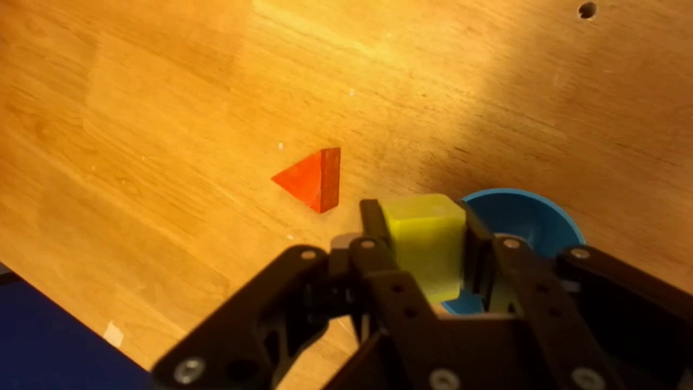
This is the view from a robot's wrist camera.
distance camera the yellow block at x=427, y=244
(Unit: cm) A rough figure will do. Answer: 15 centimeters
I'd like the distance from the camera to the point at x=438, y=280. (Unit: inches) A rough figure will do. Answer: 6 inches
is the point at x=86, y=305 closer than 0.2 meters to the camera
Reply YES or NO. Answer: NO
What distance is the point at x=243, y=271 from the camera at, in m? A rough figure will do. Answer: 0.36 meters
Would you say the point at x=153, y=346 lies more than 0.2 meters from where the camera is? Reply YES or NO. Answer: YES
